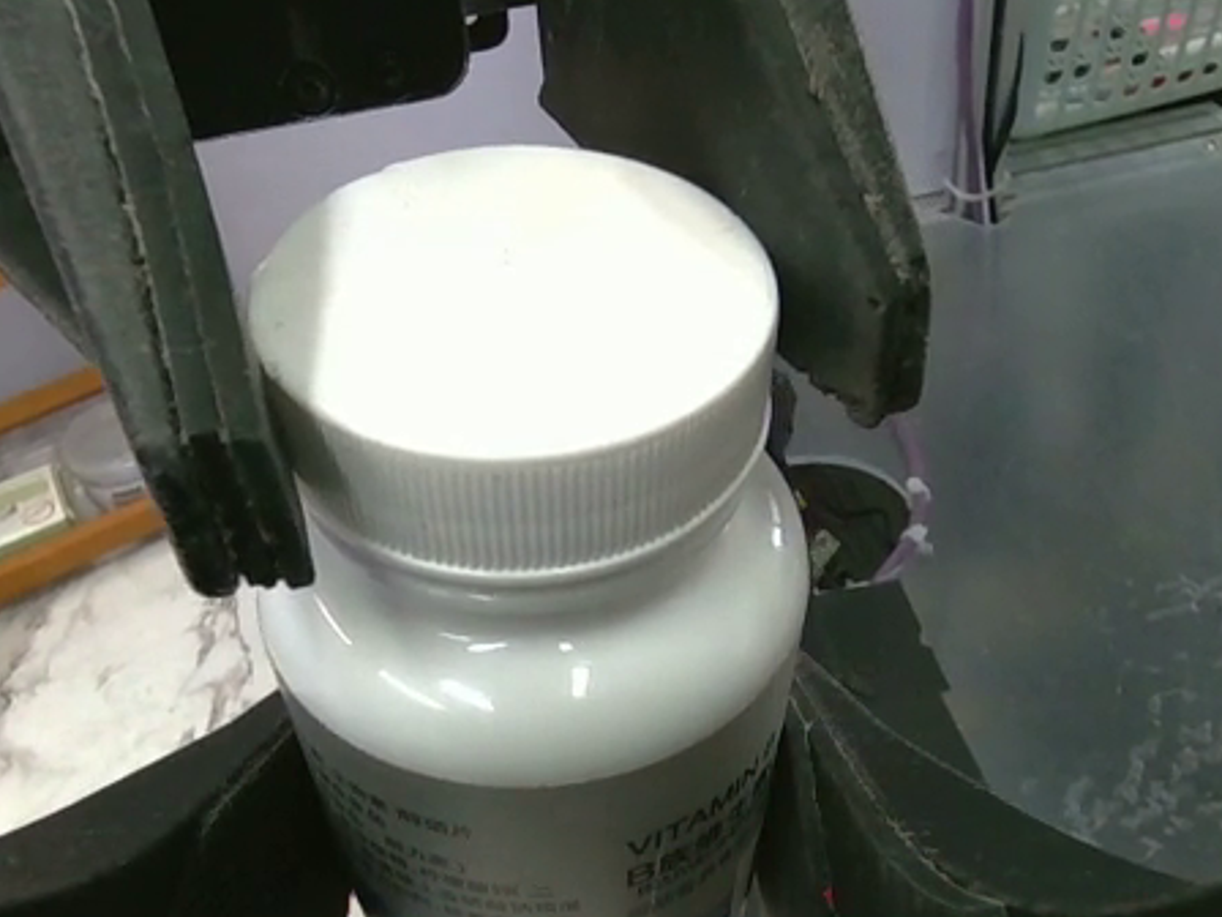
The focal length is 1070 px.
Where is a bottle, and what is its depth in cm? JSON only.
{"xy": [533, 659], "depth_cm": 8.1}
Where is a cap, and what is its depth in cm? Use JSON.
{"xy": [514, 342], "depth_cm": 7.3}
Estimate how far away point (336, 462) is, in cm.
7.0
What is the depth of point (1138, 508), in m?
0.509
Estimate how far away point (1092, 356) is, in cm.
59.6
